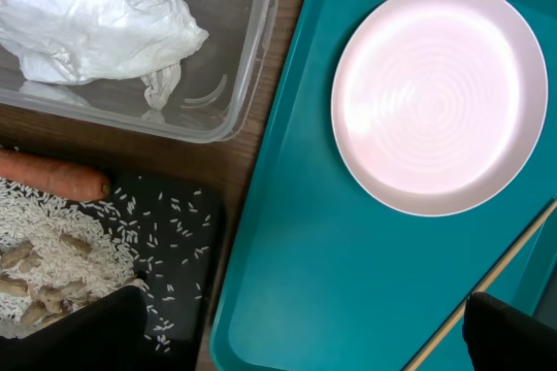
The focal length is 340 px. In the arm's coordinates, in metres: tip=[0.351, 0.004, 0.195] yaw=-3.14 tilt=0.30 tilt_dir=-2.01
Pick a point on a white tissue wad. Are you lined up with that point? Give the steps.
White tissue wad: at (79, 41)
Where the gripper would land: (275, 183)
Gap right in the image ≈ -0.129 m
Gap up in the image ≈ 0.103 m
Image right, in the arm's axes = (cos(yaw), sin(yaw)) = (cos(-3.14), sin(-3.14)) = (-1.000, -0.002)
Image up, in the arm's axes = (-sin(yaw), cos(yaw)) = (0.002, -1.000)
Move = gap right × image right + gap up × image up = -0.129 × (-1.000, -0.002) + 0.103 × (0.002, -1.000) = (0.129, -0.103) m
New position = tip + move = (0.351, 0.004) + (0.129, -0.103) = (0.480, -0.099) m
Distance to move = √(0.129² + (-0.103)²) = 0.165 m
Lined up (within 0.02 m)? 0.165 ≥ 0.02, so no
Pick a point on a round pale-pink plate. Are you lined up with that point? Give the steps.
Round pale-pink plate: at (439, 103)
Where the gripper would land: (275, 183)
Gap right in the image ≈ 0.142 m
Gap up in the image ≈ 0.071 m
Image right, in the arm's axes = (cos(yaw), sin(yaw)) = (cos(-3.14), sin(-3.14)) = (-1.000, -0.002)
Image up, in the arm's axes = (-sin(yaw), cos(yaw)) = (0.002, -1.000)
Move = gap right × image right + gap up × image up = 0.142 × (-1.000, -0.002) + 0.071 × (0.002, -1.000) = (-0.142, -0.071) m
New position = tip + move = (0.351, 0.004) + (-0.142, -0.071) = (0.209, -0.067) m
Distance to move = √((-0.142)² + (-0.071)²) = 0.159 m
Lined up (within 0.02 m)? 0.159 ≥ 0.02, so no
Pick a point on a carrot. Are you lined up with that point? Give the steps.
Carrot: at (65, 179)
Where the gripper would land: (275, 183)
Gap right in the image ≈ -0.155 m
Gap up in the image ≈ 0.009 m
Image right, in the arm's axes = (cos(yaw), sin(yaw)) = (cos(-3.14), sin(-3.14)) = (-1.000, -0.002)
Image up, in the arm's axes = (-sin(yaw), cos(yaw)) = (0.002, -1.000)
Move = gap right × image right + gap up × image up = -0.155 × (-1.000, -0.002) + 0.009 × (0.002, -1.000) = (0.155, -0.009) m
New position = tip + move = (0.351, 0.004) + (0.155, -0.009) = (0.506, -0.005) m
Distance to move = √(0.155² + (-0.009)²) = 0.155 m
Lined up (within 0.02 m)? 0.155 ≥ 0.02, so no
